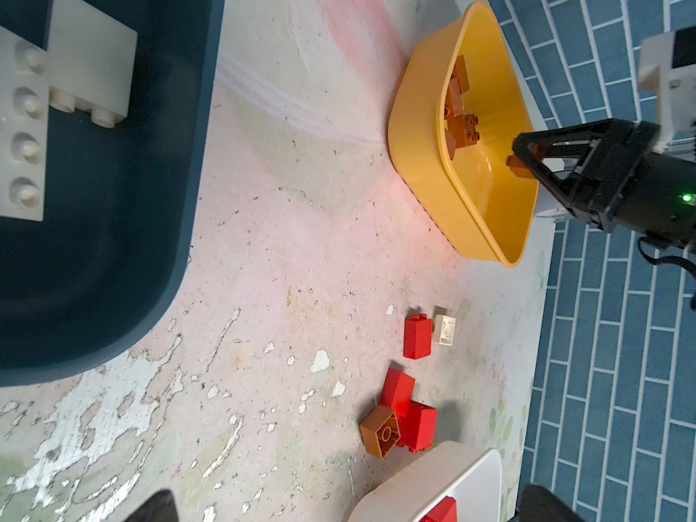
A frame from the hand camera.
Query: Range to point (462, 301)? Measure in millimeters. Roughly is fine. Digits only.
Result: 481
Query: So how far away from us is point (672, 516) in this picture? Measure in millimeters. Roughly is fine. Digits only.
Result: 598
Query: Compared with point (357, 202), is point (82, 223) farther from the camera? Write 1 for yes and 0 for no.
Result: 0
Query: How far is point (82, 223) from point (672, 516)? Measure in millimeters. Roughly is fine. Digits only.
Result: 915
